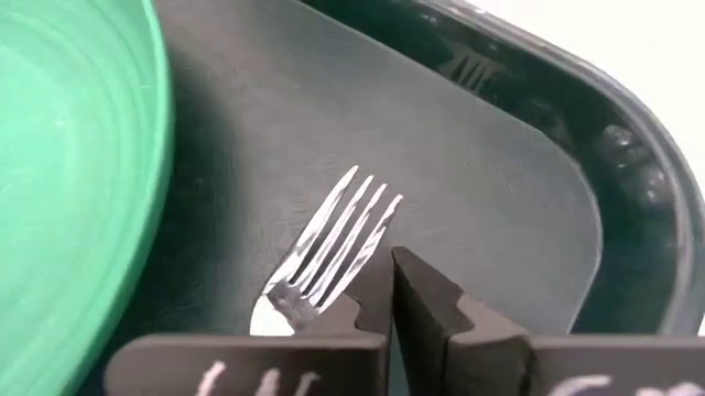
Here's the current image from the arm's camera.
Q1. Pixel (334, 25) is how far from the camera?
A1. 150 mm

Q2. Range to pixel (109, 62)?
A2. 130 mm

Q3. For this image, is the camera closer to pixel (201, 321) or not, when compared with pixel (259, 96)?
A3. yes

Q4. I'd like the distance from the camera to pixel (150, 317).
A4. 116 mm

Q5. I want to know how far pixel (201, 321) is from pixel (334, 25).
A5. 126 mm

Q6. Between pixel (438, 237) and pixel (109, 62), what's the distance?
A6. 136 mm

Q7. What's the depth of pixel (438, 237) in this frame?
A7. 122 mm

